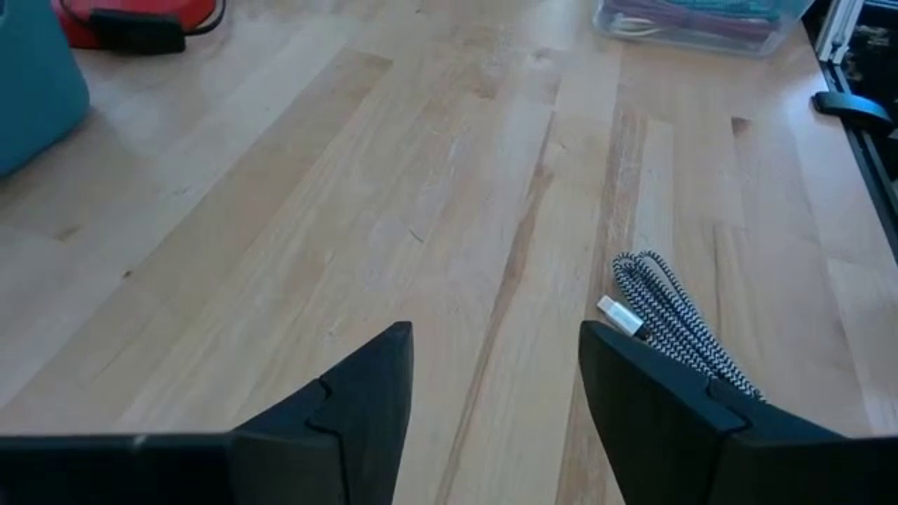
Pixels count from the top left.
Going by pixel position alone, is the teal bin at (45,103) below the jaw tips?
no
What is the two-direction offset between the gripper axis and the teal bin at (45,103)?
left: 262 millimetres, then up: 50 millimetres
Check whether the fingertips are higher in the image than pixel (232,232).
no
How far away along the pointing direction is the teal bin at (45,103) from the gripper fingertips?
around 196 millimetres
